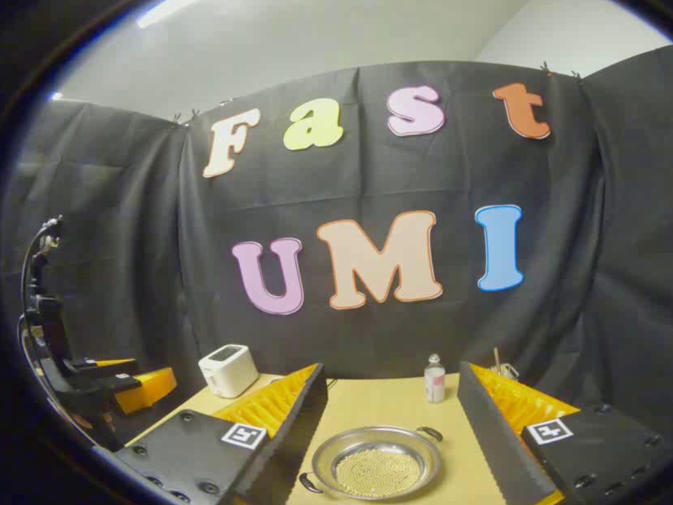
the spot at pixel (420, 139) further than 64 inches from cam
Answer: No
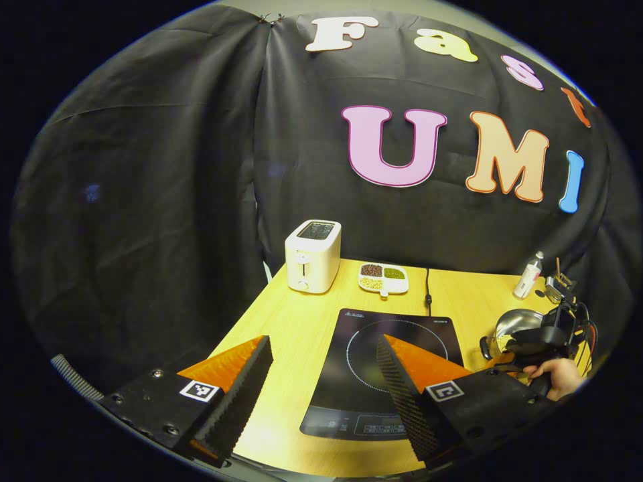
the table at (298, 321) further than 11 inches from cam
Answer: Yes
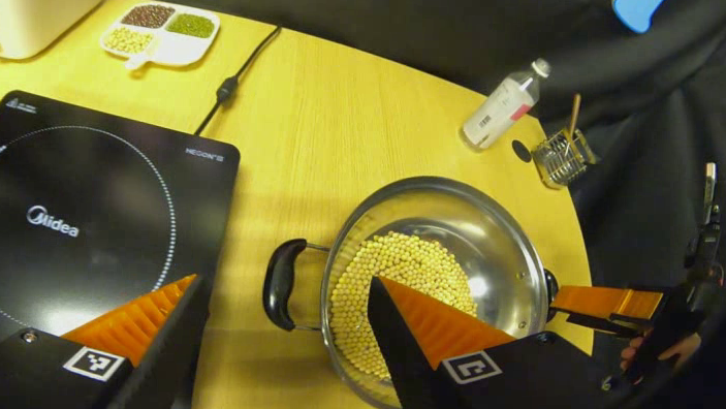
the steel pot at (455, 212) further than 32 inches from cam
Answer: No
